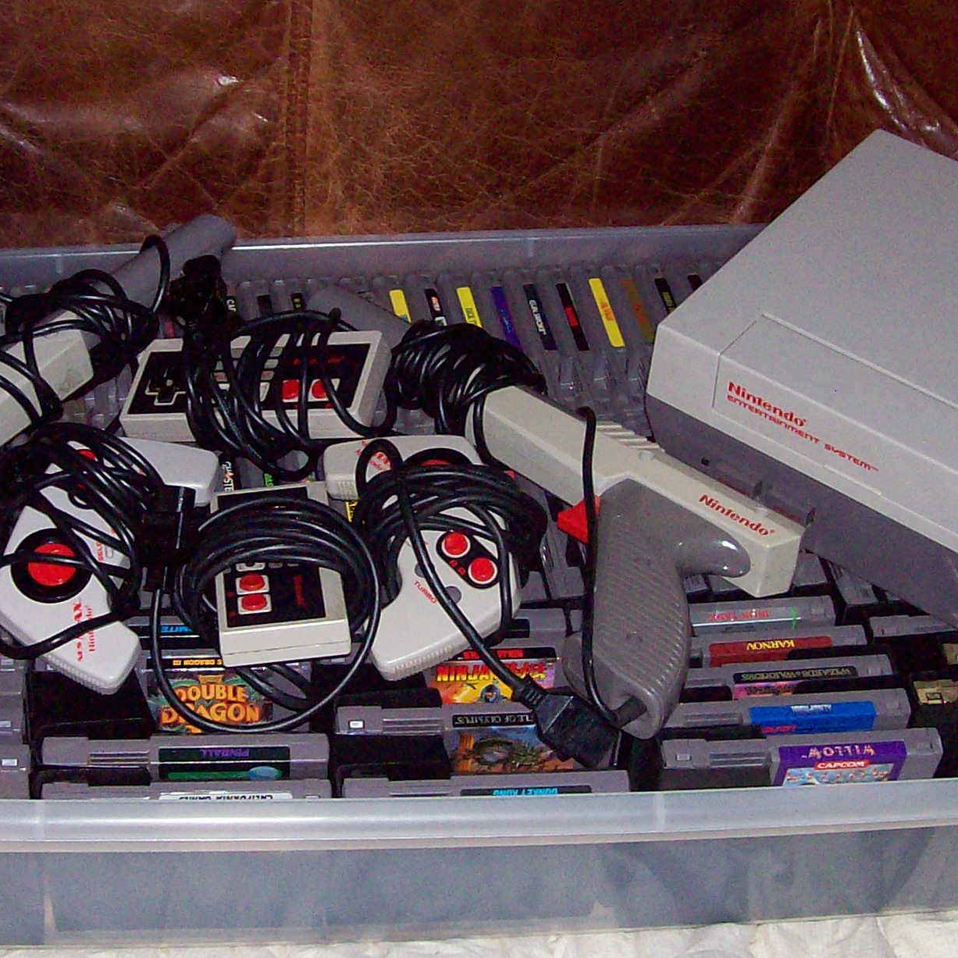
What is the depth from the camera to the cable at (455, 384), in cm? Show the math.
Opposite edges: (424, 320), (540, 392)
Real size parallel to the image plane ≈ 6.5 cm
Apparent size = sqrt((540 - 424)^2 + (392 - 320)^2) = 137 px
Focal length ≈ 2310 px
Distance = focal length * real size / apparent size = 2310 * 6.5 / 137 = 109.6 cm
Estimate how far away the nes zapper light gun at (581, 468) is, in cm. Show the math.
Opposite edges: (389, 367), (688, 640)
Real size parallel to the image plane ≈ 18.7 cm
Apparent size = sqrt((688 - 389)^2 + (640 - 367)^2) = 405 px
Distance = focal length * real size / apparent size = 2310 * 18.7 / 405 = 106.7 cm
